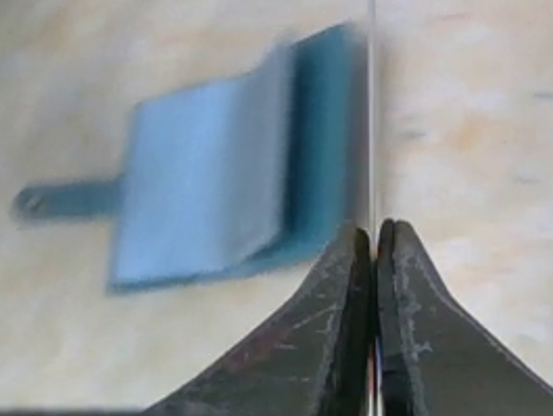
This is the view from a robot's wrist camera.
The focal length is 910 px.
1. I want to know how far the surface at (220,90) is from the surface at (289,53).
70 mm
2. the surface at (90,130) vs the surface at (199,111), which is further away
the surface at (90,130)
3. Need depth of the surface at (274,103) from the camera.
390 mm
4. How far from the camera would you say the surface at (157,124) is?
474 mm
